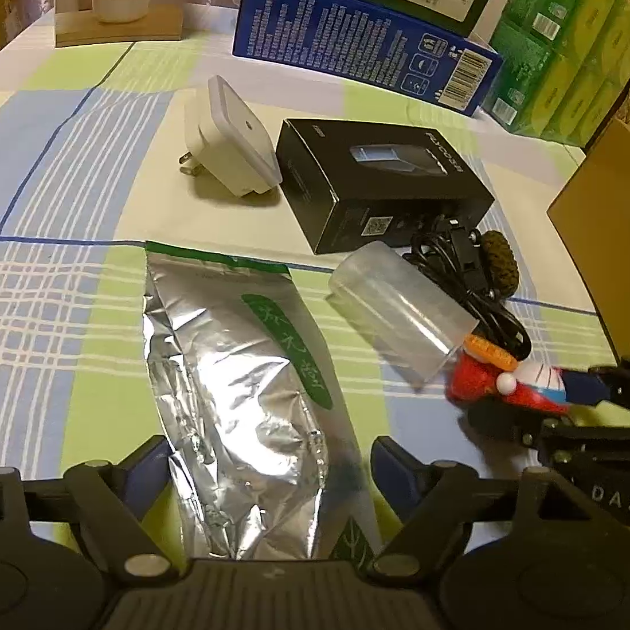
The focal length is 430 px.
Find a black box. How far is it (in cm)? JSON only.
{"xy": [359, 182], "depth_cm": 21.7}
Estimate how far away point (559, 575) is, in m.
0.048
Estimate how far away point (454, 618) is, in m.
0.046
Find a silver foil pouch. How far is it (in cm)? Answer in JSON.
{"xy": [270, 479], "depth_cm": 12.6}
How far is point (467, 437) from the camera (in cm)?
20.2
